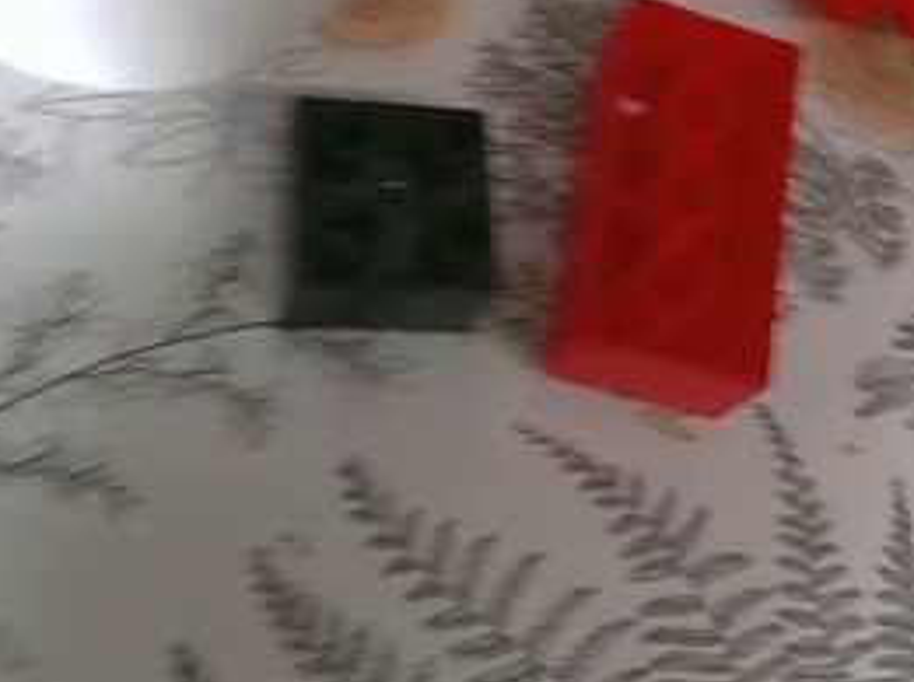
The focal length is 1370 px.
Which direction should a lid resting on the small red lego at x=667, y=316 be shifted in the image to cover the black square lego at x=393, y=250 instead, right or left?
left
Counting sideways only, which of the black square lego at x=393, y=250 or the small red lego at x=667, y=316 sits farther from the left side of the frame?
the small red lego
